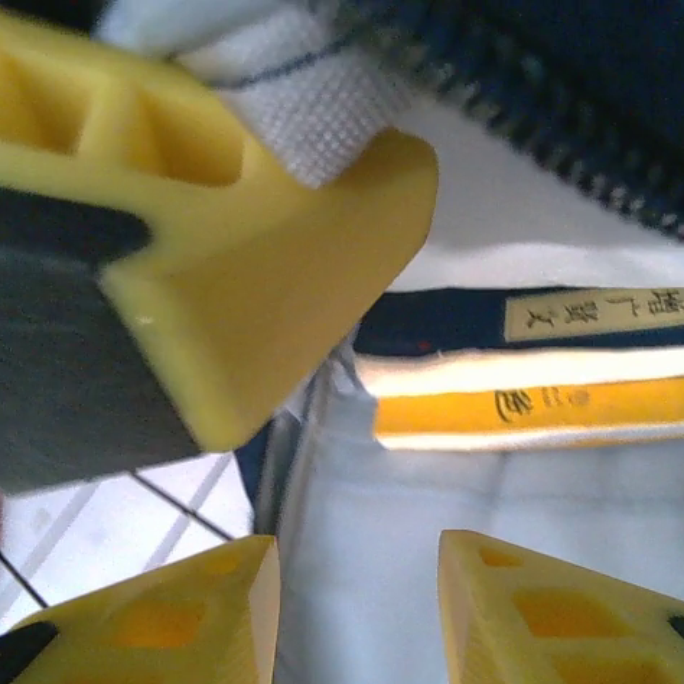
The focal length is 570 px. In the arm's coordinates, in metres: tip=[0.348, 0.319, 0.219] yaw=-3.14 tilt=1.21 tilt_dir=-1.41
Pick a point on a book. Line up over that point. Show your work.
Book: at (445, 339)
Going straight down, the gripper lands at: (355, 562)
Error right in the image ≈ -0.004 m
Error up in the image ≈ 0.158 m
Image right, in the arm's axes = (cos(yaw), sin(yaw)) = (cos(-3.14), sin(-3.14)) = (-1.000, -0.002)
Image up, in the arm's axes = (-sin(yaw), cos(yaw)) = (0.002, -1.000)
Move = error right × image right + error up × image up = -0.004 × (-1.000, -0.002) + 0.158 × (0.002, -1.000) = (0.004, -0.158) m
New position = tip + move = (0.348, 0.319) + (0.004, -0.158) = (0.352, 0.161) m
Length of the move = √(0.004² + (-0.158)²) = 0.158 m
Lined up already (within 0.02 m)? 0.158 ≥ 0.02, so no
